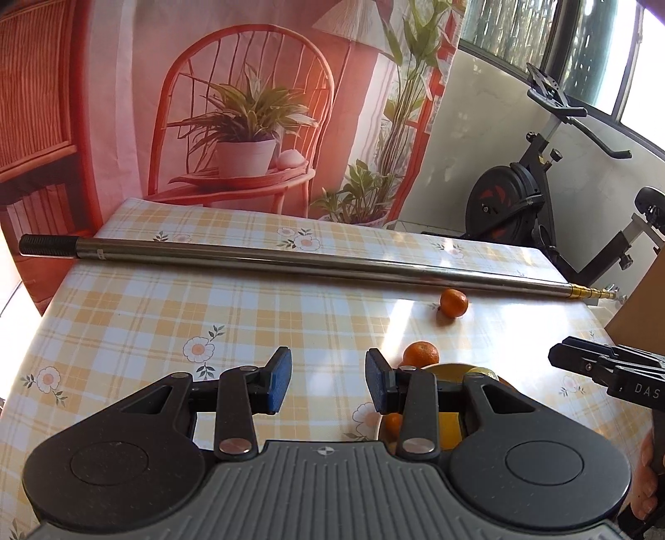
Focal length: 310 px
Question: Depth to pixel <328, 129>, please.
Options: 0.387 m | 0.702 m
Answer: 0.702 m

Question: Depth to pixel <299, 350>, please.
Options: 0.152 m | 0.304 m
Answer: 0.304 m

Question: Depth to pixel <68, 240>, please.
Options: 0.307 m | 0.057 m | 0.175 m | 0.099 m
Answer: 0.307 m

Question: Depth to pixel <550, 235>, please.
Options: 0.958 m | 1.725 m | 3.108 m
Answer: 0.958 m

